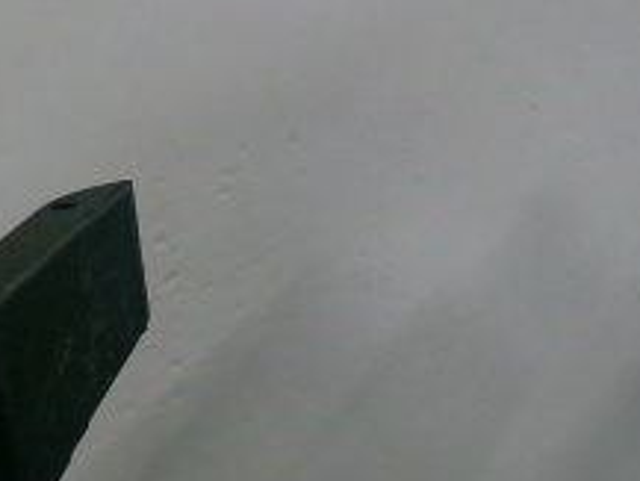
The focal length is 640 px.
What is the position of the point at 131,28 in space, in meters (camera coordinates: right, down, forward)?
(-0.047, -0.053, 0.162)

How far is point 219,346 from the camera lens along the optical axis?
0.420 feet

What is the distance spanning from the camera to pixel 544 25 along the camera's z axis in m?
0.154

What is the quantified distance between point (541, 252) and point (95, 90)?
109 mm

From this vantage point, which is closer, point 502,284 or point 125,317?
point 125,317

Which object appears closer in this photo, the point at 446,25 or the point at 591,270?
the point at 591,270

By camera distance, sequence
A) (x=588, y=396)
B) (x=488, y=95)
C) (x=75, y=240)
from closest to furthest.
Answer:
(x=75, y=240), (x=588, y=396), (x=488, y=95)

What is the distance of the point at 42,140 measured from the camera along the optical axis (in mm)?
151

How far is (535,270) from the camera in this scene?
129 mm

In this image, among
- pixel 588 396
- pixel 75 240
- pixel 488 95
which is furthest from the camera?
pixel 488 95

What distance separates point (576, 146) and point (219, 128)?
8.1 centimetres

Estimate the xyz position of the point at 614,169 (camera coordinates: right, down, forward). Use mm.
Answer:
(65, -16, 137)

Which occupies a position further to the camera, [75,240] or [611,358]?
[611,358]

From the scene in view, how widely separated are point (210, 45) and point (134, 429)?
0.091 meters

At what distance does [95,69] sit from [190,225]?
50 mm

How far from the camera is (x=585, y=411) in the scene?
0.118m

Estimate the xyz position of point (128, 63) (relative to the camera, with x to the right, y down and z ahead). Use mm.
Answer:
(-46, -43, 158)

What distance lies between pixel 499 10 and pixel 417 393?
9.8 centimetres

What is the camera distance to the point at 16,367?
0.236ft

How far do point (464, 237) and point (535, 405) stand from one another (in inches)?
1.44

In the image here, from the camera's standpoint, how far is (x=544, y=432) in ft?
0.383

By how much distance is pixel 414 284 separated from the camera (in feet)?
0.427

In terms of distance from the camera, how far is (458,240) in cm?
13.3
